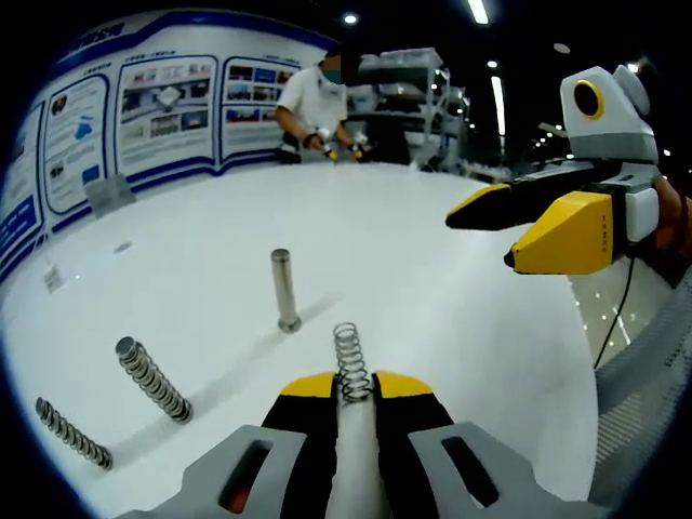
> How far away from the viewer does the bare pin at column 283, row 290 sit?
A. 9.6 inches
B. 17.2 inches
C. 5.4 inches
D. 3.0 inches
C
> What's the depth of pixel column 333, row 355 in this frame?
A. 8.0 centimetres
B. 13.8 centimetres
B
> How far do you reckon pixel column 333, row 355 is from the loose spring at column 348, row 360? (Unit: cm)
1.3 centimetres.
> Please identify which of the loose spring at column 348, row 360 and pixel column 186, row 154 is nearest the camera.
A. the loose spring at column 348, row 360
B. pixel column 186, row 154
A
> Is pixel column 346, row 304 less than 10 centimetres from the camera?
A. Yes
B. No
B
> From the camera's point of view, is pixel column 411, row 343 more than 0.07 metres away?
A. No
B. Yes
B
